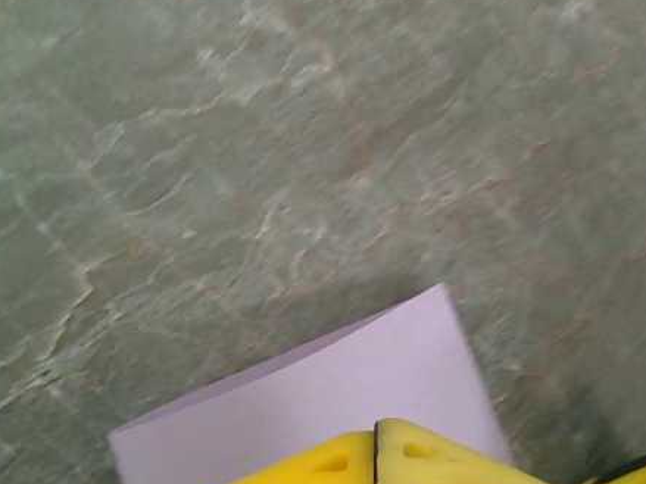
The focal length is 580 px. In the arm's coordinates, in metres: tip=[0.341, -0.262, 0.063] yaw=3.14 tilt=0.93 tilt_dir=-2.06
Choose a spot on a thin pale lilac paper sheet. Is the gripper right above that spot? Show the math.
Thin pale lilac paper sheet: pixel (403, 364)
Where the gripper would land: (285, 451)
Offset right in the picture: about 0.032 m
Offset up in the picture: about 0.022 m
Picture right, in the arm's axes = (cos(yaw), sin(yaw)) = (cos(3.14), sin(3.14)) = (-1.000, 0.002)
Picture up, in the arm's axes = (-sin(yaw), cos(yaw)) = (-0.002, -1.000)
Move = offset right * picture right + offset up * picture up = 0.032 * (-1.000, 0.002) + 0.022 * (-0.002, -1.000) = (-0.032, -0.022) m
New position = tip + move = (0.341, -0.262) + (-0.032, -0.022) = (0.309, -0.284) m
Distance to move = sqrt((-0.032)^2 + (-0.022)^2) = 0.039 m
Lined up (within 0.02 m)? 0.039 >= 0.02, so no
